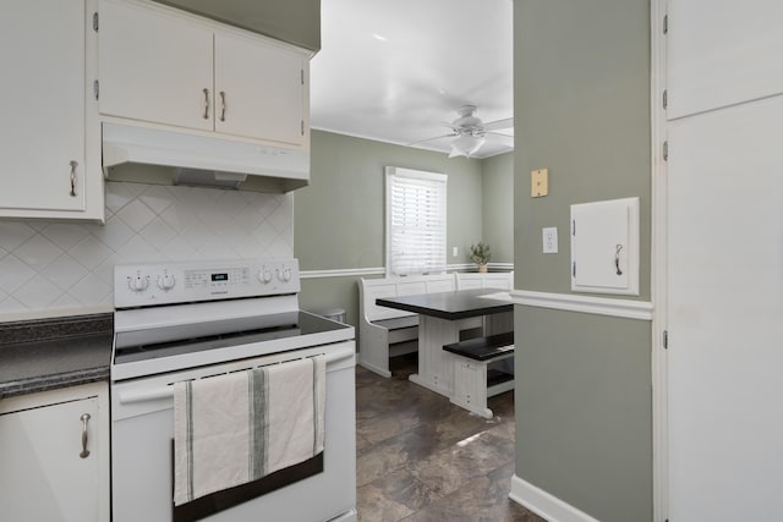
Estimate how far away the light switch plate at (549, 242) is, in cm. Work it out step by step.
Edge pixels: (549, 227), (550, 253)
Physical size ~ 12.6 cm
Apparent size = sqrt((550 - 549)**2 + (253 - 227)**2) = 26 px
Focal length ~ 400 px
Distance from the camera = focal length * physical size / apparent size = 400 * 12.6 / 26 = 193.8 cm
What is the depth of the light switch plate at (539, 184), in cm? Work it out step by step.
Edge pixels: (539, 168), (539, 197)
Physical size ~ 13.6 cm
Apparent size = 197 - 168 = 29 px
Distance from the camera = focal length * physical size / apparent size = 400 * 13.6 / 29 = 187.6 cm
